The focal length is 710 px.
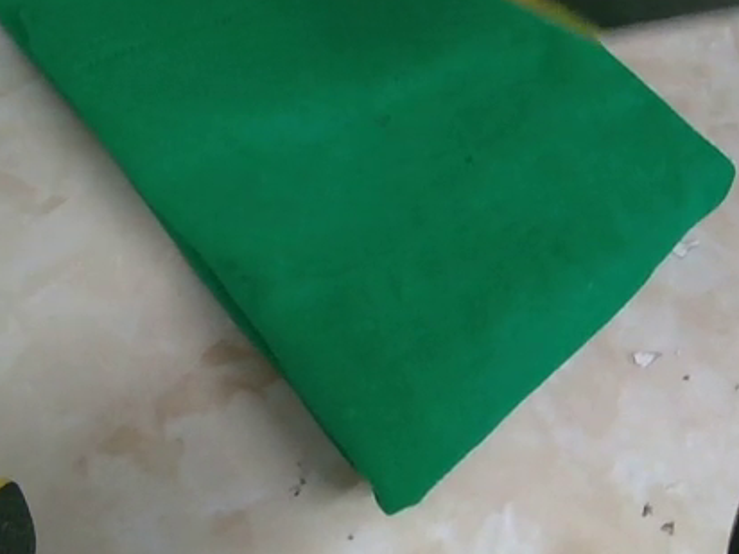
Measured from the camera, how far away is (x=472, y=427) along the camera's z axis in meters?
0.20

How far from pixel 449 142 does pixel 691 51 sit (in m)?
0.15

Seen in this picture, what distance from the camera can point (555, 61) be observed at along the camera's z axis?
26.3 cm

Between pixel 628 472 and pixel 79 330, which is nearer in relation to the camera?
pixel 79 330

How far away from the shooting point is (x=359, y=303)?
20.4 cm

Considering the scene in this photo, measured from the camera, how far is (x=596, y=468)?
22.2 cm

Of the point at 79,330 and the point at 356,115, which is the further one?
the point at 356,115

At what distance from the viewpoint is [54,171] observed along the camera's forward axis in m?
0.22

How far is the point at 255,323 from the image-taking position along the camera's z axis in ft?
0.64

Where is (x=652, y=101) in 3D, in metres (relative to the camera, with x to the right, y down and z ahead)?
(0.107, -0.067, 0.265)

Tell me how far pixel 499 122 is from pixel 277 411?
0.417 feet

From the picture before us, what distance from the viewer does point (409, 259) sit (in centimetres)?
21.8

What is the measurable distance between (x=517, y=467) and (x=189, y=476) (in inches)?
3.83

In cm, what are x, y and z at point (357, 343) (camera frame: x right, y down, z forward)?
(-0.3, 1.8, 19.6)

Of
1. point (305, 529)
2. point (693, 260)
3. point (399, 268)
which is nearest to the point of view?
point (305, 529)

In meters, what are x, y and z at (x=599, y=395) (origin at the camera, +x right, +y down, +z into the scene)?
(0.076, 0.039, 0.233)

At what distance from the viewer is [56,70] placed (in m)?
0.21

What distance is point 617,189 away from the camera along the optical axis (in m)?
0.25

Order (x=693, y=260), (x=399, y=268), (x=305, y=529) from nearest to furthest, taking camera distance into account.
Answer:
1. (x=305, y=529)
2. (x=399, y=268)
3. (x=693, y=260)

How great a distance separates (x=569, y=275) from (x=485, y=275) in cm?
2.9

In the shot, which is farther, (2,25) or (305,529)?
(2,25)

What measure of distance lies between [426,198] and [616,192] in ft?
0.23

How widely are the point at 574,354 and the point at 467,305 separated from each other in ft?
0.16
